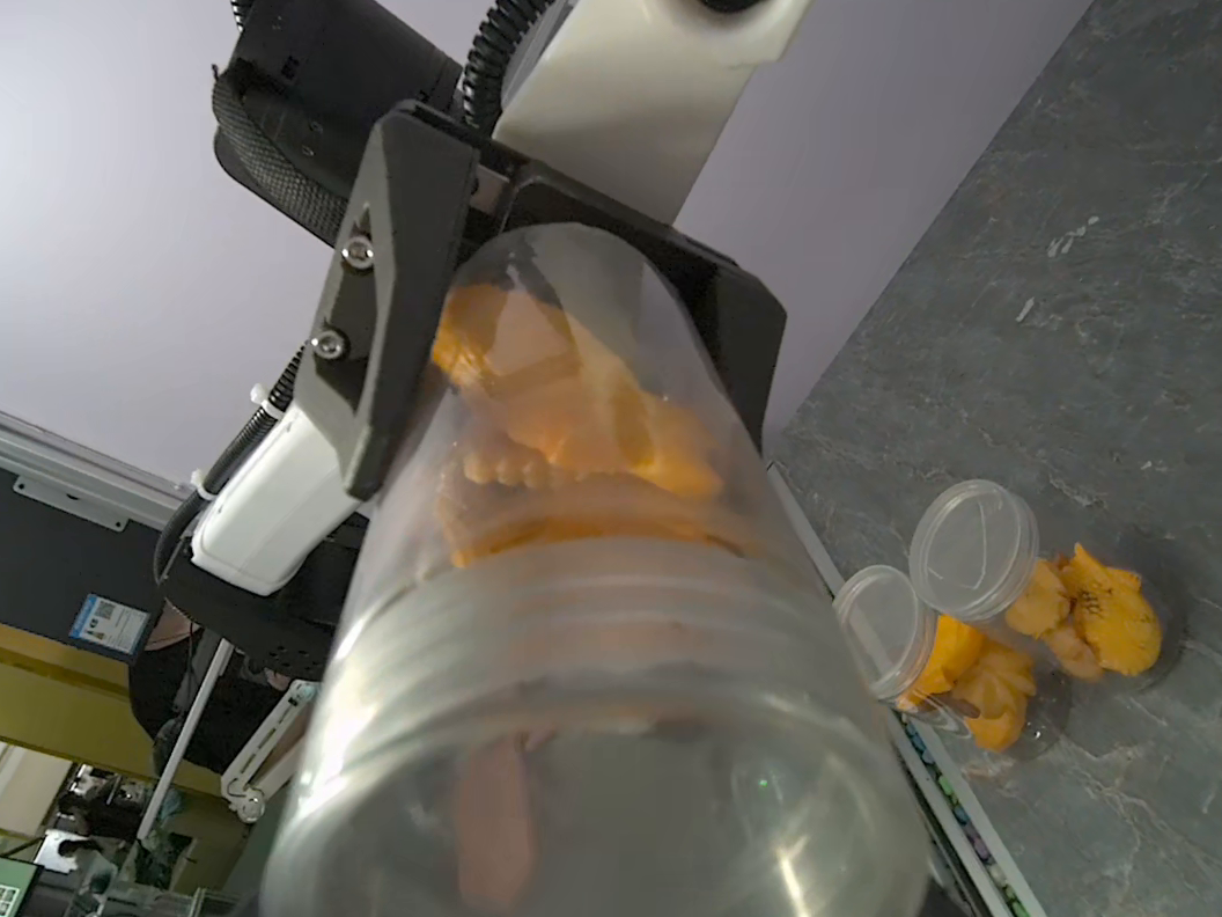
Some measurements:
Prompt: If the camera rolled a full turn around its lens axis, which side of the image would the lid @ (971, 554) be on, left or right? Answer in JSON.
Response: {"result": "right"}

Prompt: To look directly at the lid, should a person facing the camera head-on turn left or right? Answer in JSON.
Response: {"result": "left"}

